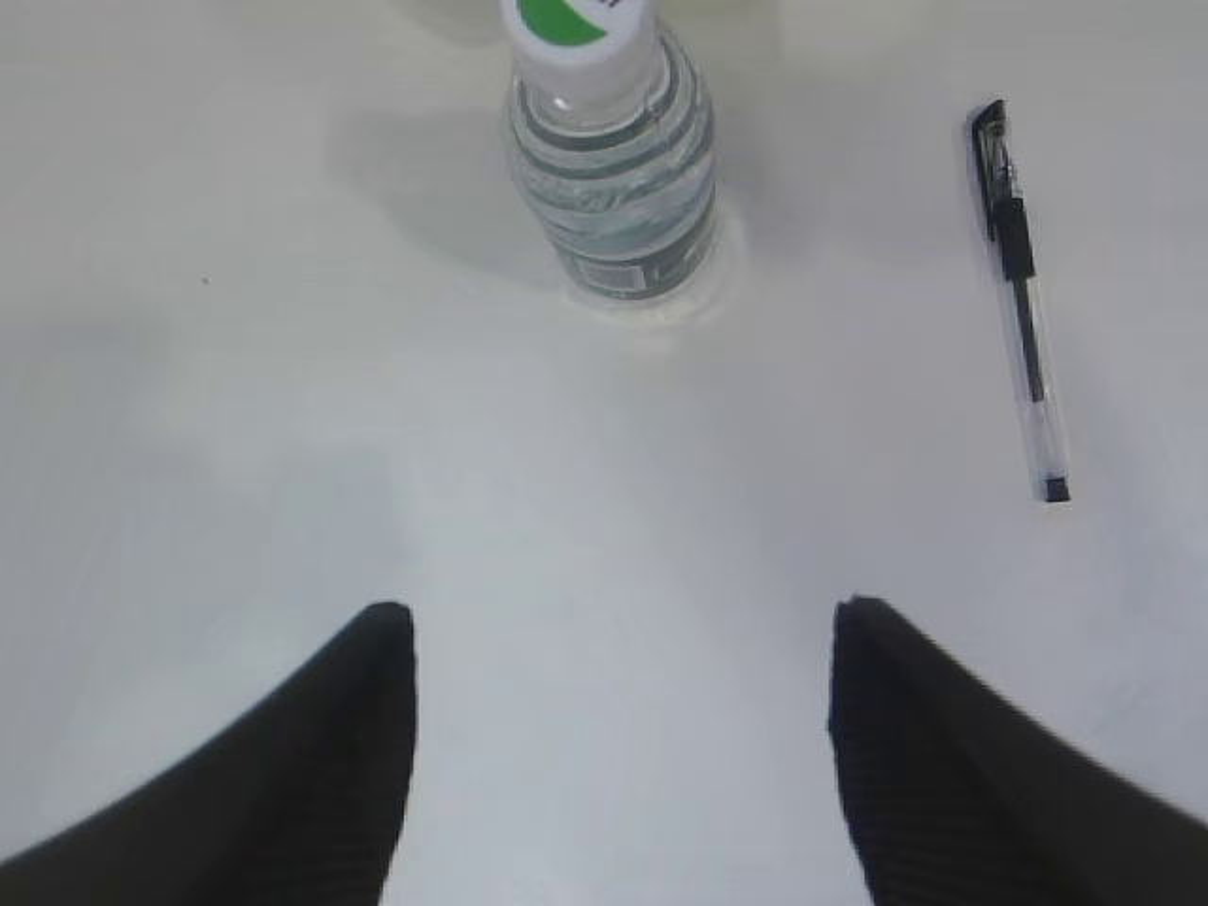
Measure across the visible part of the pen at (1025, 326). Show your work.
Actual span: about 14.7 cm
Endpoints: (985, 108), (1058, 500)
Span in pixels = sqrt((1058 - 985)^2 + (500 - 108)^2) = 399 px
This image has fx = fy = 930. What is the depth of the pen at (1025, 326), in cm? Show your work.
Distance = focal length * actual span / span in pixels = 930 * 14.7 / 399 = 34.3 cm
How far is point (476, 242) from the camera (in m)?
0.37
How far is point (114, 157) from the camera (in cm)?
38.5
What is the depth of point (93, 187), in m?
0.39
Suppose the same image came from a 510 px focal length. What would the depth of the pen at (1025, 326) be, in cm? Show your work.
Distance = focal length * actual span / span in pixels = 510 * 14.7 / 399 = 18.8 cm
